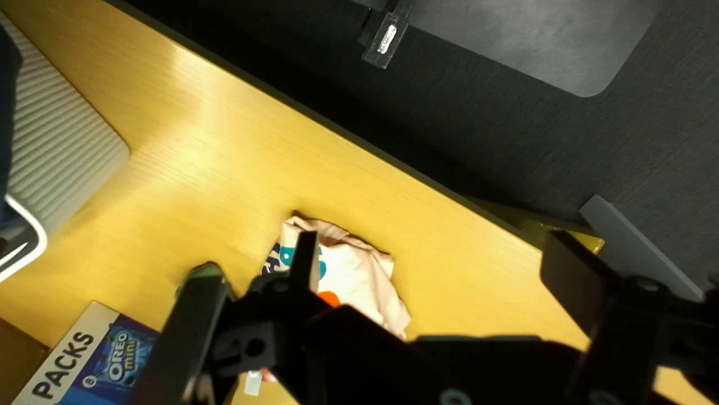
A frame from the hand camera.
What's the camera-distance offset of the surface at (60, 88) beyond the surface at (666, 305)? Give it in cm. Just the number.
27.7

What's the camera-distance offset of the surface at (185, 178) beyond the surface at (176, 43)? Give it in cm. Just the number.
7.5

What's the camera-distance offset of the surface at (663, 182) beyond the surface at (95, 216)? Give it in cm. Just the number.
74.0

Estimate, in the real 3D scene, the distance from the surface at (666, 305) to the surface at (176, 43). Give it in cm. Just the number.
42.3

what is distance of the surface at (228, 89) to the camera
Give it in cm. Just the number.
41.6

